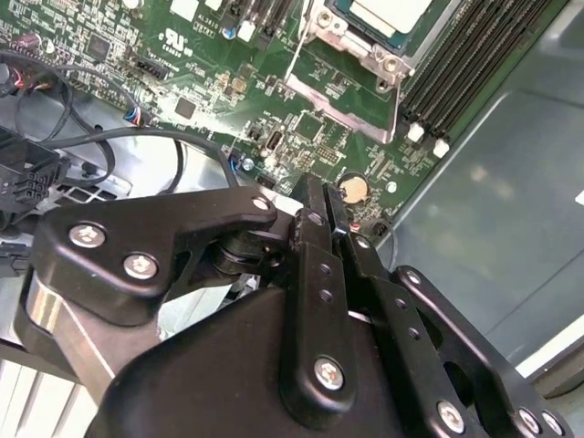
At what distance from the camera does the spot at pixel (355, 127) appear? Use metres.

0.18 m

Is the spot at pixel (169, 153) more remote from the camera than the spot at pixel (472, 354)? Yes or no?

yes

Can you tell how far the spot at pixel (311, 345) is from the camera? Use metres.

0.07 m

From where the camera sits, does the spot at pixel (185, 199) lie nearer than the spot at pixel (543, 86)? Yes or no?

yes

